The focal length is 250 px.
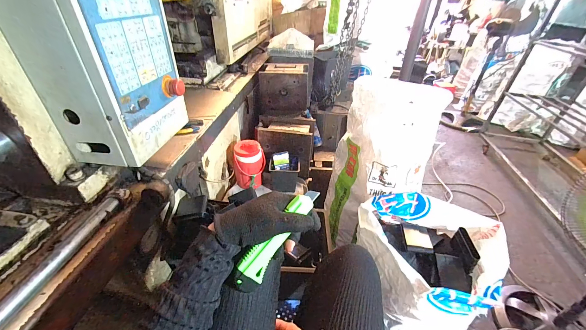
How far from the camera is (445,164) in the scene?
2102 millimetres

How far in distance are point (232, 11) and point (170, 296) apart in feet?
4.093

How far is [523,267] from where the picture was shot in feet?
4.342

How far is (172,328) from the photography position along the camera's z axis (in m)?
0.267

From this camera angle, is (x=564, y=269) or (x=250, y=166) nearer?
(x=250, y=166)

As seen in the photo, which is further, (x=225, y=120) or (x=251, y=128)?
(x=251, y=128)

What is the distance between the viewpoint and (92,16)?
0.377 m

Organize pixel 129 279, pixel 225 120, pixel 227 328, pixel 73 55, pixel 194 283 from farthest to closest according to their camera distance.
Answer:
pixel 225 120
pixel 129 279
pixel 73 55
pixel 227 328
pixel 194 283

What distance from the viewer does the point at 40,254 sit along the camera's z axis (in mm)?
429

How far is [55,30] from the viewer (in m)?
0.370

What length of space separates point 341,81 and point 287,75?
16.07 inches

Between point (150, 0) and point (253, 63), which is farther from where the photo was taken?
point (253, 63)

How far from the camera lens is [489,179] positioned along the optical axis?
1921mm

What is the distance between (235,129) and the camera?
1.144 meters

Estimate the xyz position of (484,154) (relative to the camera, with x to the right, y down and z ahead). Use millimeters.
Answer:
(1691, -88, 2173)

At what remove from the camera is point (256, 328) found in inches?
13.43

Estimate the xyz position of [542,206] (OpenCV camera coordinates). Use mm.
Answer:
(1650, 276, 1633)

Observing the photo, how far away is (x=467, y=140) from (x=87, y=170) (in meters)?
2.791

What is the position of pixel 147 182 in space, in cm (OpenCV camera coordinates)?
(-35.3, 4.3, 59.9)

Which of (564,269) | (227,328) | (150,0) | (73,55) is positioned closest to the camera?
(227,328)

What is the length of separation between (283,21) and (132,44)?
1.830 metres

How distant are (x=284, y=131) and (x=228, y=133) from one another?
0.254 metres

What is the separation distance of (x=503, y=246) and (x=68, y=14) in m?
1.025
